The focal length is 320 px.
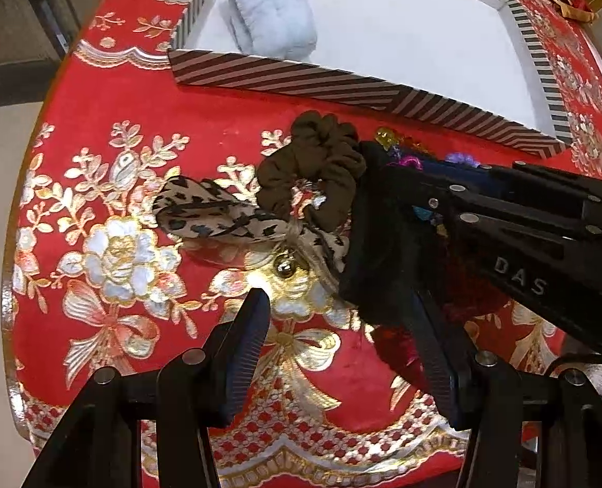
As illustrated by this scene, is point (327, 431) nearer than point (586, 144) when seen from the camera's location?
Yes

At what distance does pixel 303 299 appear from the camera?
0.179 metres

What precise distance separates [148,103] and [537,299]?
232 millimetres

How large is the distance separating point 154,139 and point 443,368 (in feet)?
0.633

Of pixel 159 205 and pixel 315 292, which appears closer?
pixel 159 205

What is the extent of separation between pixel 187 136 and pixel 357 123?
11.2cm

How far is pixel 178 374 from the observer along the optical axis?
74 millimetres

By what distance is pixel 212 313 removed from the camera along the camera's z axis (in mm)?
170

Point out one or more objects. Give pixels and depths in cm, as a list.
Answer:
- brown scrunchie [316,173]: 17.1 cm
- pale blue fluffy scrunchie [272,17]: 16.2 cm
- striped-rim white tray [290,71]: 16.8 cm
- leopard bow [219,215]: 14.2 cm

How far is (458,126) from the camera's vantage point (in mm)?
204

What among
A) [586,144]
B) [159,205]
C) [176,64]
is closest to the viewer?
[159,205]

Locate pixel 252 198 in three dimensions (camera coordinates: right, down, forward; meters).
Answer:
(-0.028, -0.026, 0.183)

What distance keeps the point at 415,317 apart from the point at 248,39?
19.4 centimetres

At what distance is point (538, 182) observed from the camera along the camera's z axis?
124 millimetres

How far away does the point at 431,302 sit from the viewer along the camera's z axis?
0.102 meters

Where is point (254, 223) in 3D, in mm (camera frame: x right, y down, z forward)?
(-23, -10, 158)

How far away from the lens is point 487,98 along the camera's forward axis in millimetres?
225

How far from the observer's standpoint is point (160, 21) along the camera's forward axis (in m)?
0.189
